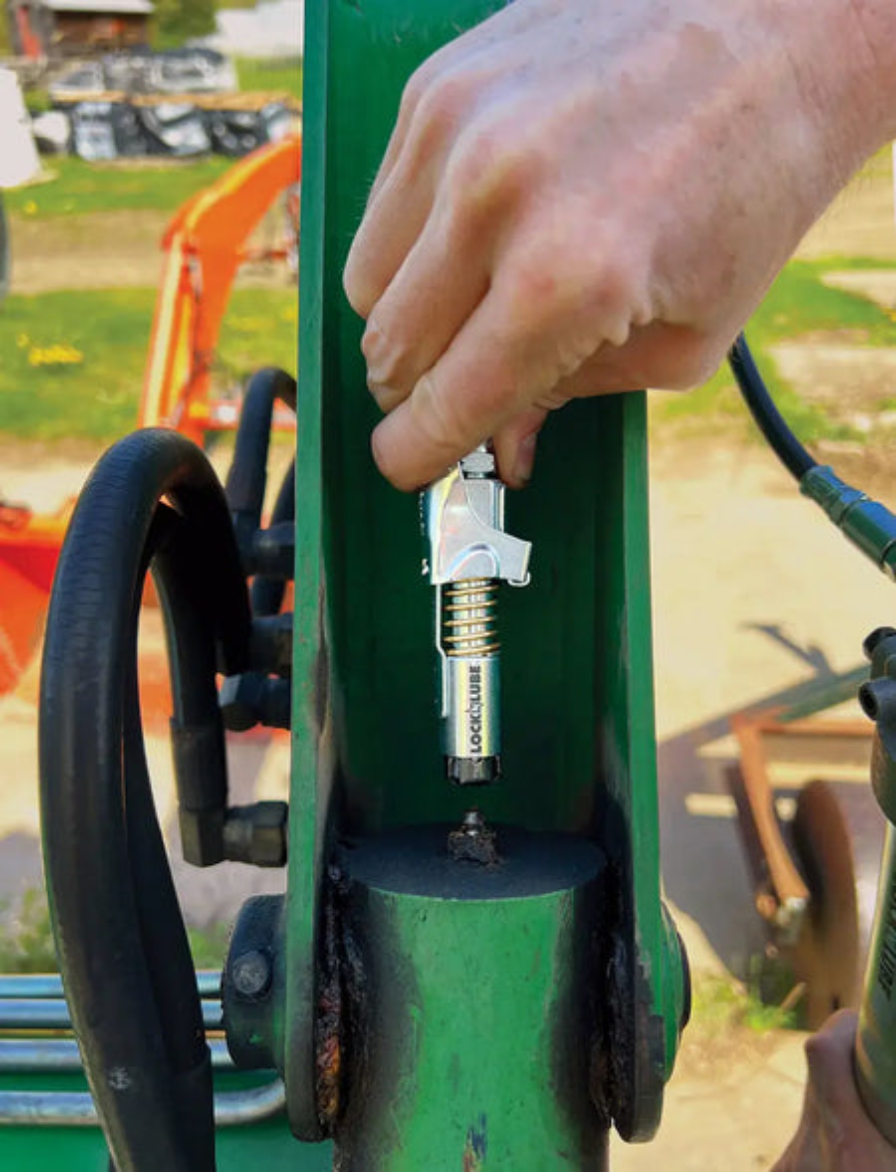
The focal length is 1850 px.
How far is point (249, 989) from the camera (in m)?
0.515
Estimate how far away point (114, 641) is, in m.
0.499
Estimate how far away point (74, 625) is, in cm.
49.7
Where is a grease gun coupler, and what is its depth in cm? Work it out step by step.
Position in the image: (468, 609)
Opposite edges: (472, 454), (472, 784)
Apparent size = 784 - 454 = 330 px
Physical size ~ 9.5 cm
Depth = focal length * physical size / apparent size = 1850 * 9.5 / 330 = 53.3 cm
